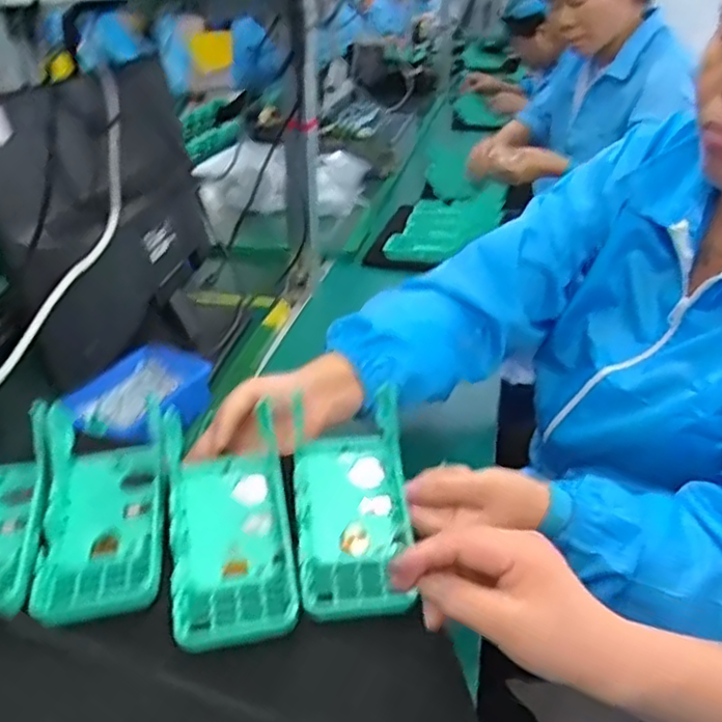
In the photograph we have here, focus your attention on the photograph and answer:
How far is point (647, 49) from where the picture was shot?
1.566 meters

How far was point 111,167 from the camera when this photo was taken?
0.752 m

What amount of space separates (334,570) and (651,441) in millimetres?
373

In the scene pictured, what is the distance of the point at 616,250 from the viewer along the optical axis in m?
0.720

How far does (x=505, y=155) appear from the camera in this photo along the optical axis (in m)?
1.379

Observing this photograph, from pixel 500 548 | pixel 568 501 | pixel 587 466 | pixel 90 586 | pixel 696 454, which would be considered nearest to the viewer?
pixel 500 548

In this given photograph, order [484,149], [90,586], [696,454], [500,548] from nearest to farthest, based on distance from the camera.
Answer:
1. [500,548]
2. [90,586]
3. [696,454]
4. [484,149]

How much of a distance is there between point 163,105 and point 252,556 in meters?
0.683

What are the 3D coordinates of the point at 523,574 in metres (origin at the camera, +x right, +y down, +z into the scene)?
(0.087, 0.114, 0.376)

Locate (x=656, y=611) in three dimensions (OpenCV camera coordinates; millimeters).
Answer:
(238, 202, 565)

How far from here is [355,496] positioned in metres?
0.524

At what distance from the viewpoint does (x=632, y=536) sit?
53.2cm

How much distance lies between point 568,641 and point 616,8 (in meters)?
1.450

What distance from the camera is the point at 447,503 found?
51.4cm

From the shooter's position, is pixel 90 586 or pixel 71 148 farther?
pixel 71 148

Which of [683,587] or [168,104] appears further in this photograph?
[168,104]

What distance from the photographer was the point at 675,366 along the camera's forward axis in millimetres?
676

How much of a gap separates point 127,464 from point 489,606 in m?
0.309

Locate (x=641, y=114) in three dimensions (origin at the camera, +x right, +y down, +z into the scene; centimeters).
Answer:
(54.8, -48.1, 136.7)

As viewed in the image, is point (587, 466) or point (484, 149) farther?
point (484, 149)

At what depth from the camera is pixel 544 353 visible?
84.3cm

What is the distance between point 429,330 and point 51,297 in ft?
1.186

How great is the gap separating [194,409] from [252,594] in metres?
0.343
